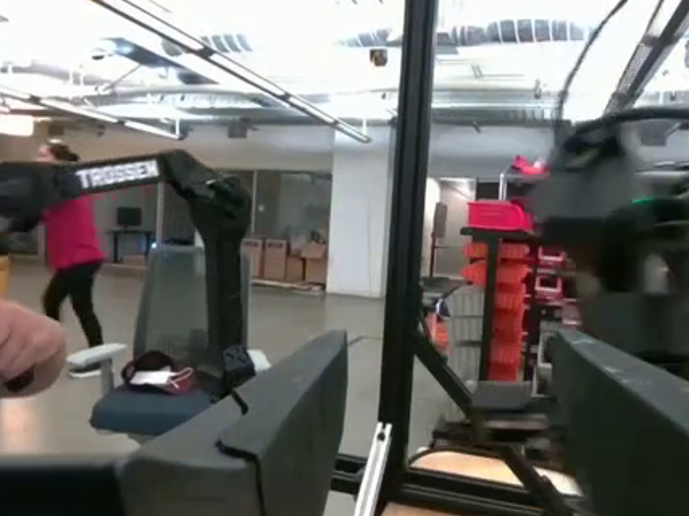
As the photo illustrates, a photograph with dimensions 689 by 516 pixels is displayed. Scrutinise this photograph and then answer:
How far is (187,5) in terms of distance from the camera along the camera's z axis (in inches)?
152.55

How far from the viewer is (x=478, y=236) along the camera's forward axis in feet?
8.550

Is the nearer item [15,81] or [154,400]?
[154,400]

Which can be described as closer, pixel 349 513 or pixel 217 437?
pixel 217 437

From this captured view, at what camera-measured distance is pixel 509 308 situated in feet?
8.479

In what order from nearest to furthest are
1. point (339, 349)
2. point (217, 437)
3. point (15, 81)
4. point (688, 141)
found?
point (217, 437)
point (339, 349)
point (688, 141)
point (15, 81)

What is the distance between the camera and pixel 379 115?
18.001 ft

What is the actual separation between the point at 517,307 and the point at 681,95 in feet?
9.110

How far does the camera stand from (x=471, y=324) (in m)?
2.659

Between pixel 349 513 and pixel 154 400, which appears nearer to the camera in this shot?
pixel 349 513

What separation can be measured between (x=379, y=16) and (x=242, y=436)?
4.255 meters

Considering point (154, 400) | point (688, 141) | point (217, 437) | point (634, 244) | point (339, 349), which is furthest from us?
point (688, 141)

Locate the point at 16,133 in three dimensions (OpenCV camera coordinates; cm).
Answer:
(-339.1, -130.2, 576.8)

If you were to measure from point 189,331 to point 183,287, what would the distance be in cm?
19.4

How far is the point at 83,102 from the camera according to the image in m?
5.704

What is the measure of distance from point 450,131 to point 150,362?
365.4cm

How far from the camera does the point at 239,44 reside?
433.4cm

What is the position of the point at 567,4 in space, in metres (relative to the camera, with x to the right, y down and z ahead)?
(1.517, -1.734, 3.404)

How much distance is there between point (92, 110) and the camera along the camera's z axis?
5.701 meters

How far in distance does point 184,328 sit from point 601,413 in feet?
7.917

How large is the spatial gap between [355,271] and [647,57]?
11.455 feet

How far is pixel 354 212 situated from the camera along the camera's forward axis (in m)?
5.648

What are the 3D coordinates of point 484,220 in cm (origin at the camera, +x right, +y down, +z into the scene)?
(72.2, -19.4, 262.0)
